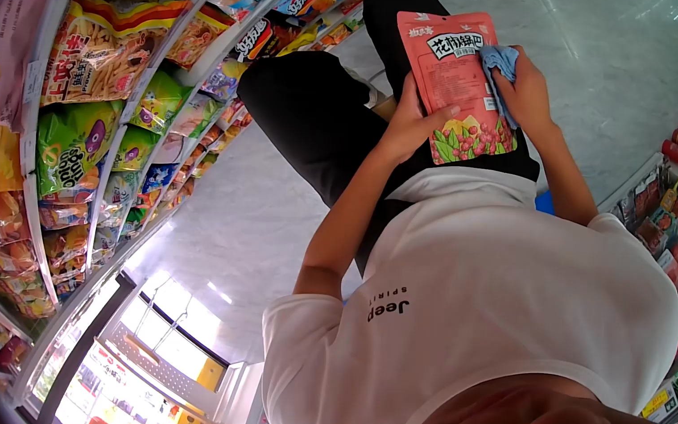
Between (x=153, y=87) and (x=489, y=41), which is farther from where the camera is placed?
(x=153, y=87)

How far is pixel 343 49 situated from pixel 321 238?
90.7 centimetres

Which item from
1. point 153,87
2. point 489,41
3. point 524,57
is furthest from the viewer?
point 153,87

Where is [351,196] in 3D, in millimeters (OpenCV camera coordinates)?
(19, -23, 415)

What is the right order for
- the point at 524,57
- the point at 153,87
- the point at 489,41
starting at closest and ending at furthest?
the point at 524,57 < the point at 489,41 < the point at 153,87

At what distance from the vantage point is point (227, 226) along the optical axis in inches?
61.65

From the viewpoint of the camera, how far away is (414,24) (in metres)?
0.342

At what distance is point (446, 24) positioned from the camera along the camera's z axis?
34.1 centimetres

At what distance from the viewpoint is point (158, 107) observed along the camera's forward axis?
1.529 feet

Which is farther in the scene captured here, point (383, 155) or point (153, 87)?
point (153, 87)

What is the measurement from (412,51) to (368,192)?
23.0 cm

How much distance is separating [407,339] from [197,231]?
1.788 meters

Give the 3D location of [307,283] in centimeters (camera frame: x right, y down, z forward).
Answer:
(-5.1, 11.6, 43.0)

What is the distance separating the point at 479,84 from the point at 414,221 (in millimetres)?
228

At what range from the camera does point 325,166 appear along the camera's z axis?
0.491 meters

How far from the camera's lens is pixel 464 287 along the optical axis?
24.1cm

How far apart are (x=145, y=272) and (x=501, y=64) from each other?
277.3 cm

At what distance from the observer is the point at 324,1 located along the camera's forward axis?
1.577 ft

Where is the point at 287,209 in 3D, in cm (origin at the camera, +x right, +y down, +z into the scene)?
(-27.4, -1.4, 143.2)

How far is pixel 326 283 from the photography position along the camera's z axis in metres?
0.429

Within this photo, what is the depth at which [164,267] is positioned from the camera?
80.57 inches

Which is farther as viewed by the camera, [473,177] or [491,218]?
[473,177]

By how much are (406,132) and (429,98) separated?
6.6 cm
